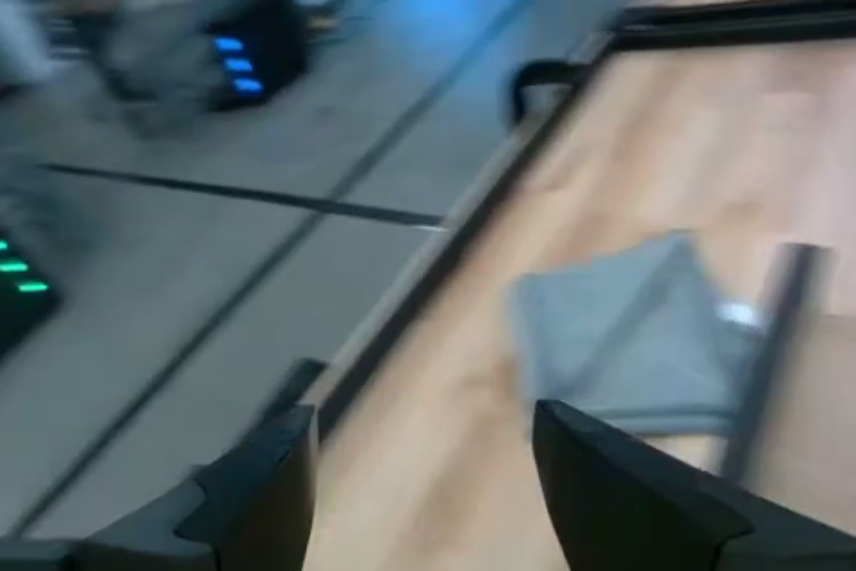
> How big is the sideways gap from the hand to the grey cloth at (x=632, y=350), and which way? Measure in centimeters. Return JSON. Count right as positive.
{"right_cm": 17.8}
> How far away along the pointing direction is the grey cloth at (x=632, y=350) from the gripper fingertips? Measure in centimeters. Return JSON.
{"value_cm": 28.9}
